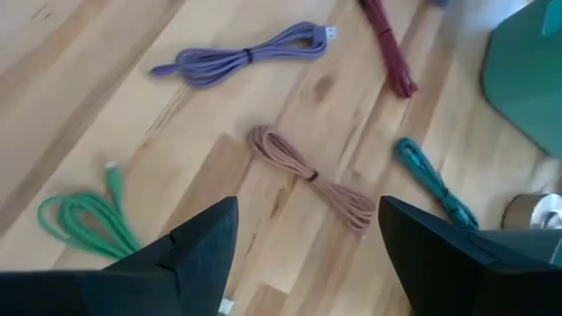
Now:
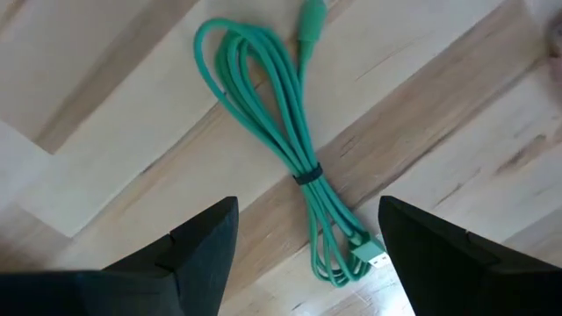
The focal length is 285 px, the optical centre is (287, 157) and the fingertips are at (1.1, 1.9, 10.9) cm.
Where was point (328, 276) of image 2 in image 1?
out of view
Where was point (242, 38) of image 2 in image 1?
[71, 203]
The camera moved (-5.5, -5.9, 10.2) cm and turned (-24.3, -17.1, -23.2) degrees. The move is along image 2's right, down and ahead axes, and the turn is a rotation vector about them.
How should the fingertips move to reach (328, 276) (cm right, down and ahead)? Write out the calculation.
Same point in image 1: out of view, so can't triangulate
Depth by eye ≈ 17.7 cm
Right of the camera = (x - centre x) * depth / focal length = (328 - 287) * 17.7 / 285 = 2.5 cm
Down from the camera = (y - centre y) * depth / focal length = (276 - 157) * 17.7 / 285 = 7.4 cm
Offset = (right, down, depth) - fingertips = (2.5, 7.4, 17.7) - (1.1, 1.9, 10.9) = (1.4, 5.5, 6.8) cm
Is that point where the fingertips would close? no
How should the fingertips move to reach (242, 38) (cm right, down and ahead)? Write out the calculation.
Same point in image 1: (71, 203)
Lens distortion: too large to triangulate
Depth by eye ≈ 12.3 cm
Right of the camera = (x - centre x) * depth / focal length = (242 - 287) * 12.3 / 285 = -1.9 cm
Down from the camera = (y - centre y) * depth / focal length = (38 - 157) * 12.3 / 285 = -5.1 cm
Offset = (right, down, depth) - fingertips = (-1.9, -5.1, 12.3) - (1.1, 1.9, 10.9) = (-3.0, -7.0, 1.4) cm
Is that point where the fingertips would close? no
